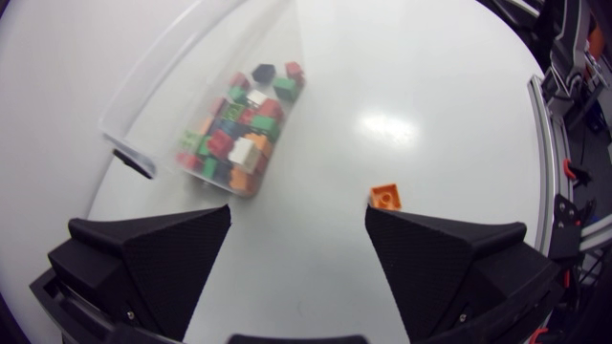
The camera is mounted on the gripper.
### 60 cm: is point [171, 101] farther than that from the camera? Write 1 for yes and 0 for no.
0

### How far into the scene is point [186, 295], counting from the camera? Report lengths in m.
0.061 m, roughly.

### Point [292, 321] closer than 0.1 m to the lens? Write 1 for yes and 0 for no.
0

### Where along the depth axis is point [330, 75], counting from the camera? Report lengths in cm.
That's 35.4 cm.

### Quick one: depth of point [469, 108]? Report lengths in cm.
Maybe 26.7 cm.

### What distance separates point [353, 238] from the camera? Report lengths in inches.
It's roughly 9.4 in from the lens.

